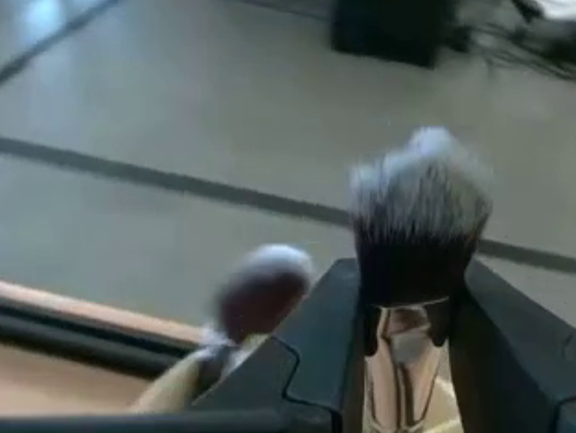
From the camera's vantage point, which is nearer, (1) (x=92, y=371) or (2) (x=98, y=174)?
(1) (x=92, y=371)

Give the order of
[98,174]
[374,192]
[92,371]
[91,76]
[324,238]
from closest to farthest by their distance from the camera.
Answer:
[374,192]
[92,371]
[324,238]
[98,174]
[91,76]

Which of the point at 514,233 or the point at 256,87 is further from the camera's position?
the point at 256,87

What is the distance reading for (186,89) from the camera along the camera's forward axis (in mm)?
2194

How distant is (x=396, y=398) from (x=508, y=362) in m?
0.034

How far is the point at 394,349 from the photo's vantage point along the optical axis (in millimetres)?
96

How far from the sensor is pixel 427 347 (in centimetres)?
9.6

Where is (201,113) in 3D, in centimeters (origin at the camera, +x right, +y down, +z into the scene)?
(-28.8, -35.6, 208.7)

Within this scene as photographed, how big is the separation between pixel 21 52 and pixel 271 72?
3.033 ft

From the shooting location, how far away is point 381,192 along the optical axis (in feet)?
0.292

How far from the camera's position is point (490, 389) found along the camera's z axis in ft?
0.260

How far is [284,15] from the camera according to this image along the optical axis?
2.727m

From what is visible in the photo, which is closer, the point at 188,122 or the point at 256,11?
the point at 188,122

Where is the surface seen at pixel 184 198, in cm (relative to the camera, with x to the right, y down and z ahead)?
(-28.7, -5.5, 175.7)

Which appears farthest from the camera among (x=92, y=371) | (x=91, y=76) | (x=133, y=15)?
(x=133, y=15)

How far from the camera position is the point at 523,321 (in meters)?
0.077

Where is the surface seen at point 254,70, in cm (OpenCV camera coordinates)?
(-12.1, -56.7, 233.3)

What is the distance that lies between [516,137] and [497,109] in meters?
0.187

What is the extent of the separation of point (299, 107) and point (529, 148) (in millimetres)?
846

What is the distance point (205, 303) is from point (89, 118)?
0.879 meters

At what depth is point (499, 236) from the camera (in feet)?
5.639

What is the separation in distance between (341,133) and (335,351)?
201.8 centimetres

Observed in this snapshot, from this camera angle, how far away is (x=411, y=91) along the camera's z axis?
7.554ft
